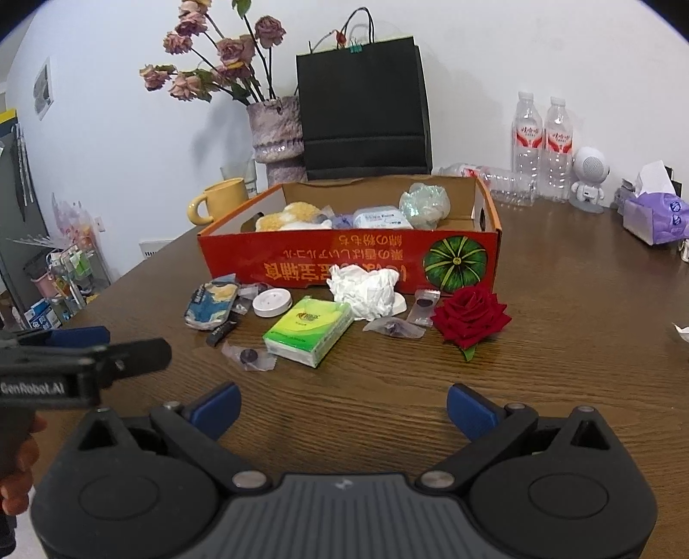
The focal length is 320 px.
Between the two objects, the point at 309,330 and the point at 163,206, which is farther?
the point at 163,206

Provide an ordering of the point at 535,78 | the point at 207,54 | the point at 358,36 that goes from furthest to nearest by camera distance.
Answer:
the point at 207,54
the point at 358,36
the point at 535,78

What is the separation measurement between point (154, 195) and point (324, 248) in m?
1.096

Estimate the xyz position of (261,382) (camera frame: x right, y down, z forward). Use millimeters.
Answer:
(-66, 57, 243)

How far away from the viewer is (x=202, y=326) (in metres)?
0.302

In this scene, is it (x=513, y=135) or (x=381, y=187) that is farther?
(x=513, y=135)

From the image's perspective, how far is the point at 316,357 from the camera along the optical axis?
24.5 centimetres

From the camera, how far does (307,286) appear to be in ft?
1.143

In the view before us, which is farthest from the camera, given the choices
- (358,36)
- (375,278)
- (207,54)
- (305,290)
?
(207,54)

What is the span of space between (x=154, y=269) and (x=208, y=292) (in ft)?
0.801

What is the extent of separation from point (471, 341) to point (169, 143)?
44.12 inches

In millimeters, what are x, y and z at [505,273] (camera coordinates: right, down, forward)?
(183, -43, 331)

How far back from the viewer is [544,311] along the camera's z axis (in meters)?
0.266

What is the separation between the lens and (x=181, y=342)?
0.993 feet

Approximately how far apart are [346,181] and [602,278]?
40.3cm

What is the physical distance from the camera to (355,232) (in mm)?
289

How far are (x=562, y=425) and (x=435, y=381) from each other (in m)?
0.151

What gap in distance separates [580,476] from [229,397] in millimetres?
118

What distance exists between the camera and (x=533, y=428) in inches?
2.99

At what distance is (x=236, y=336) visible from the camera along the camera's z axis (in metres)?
0.298

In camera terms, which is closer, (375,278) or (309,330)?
(309,330)

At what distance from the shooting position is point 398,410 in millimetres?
208

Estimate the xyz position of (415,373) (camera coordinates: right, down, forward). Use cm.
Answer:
(5.3, 4.7, 23.3)
